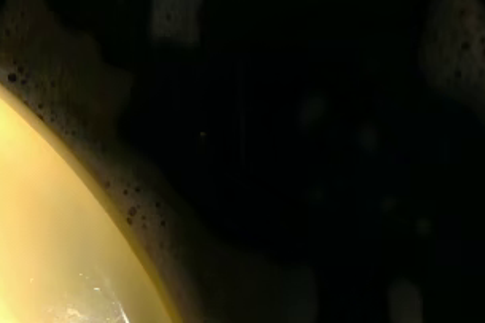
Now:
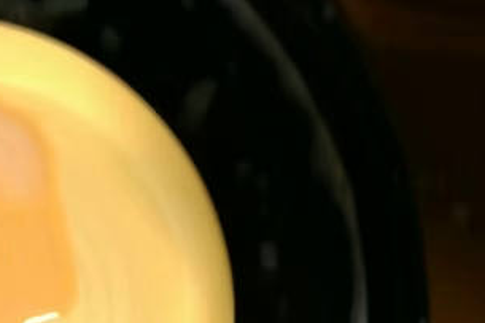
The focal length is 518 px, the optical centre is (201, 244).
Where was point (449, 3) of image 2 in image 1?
out of view
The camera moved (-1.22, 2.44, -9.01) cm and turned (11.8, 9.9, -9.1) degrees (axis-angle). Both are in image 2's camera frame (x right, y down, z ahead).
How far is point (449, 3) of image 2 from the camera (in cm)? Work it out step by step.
Same point in image 1: out of view, so can't triangulate
Depth by eye: about 18.2 cm
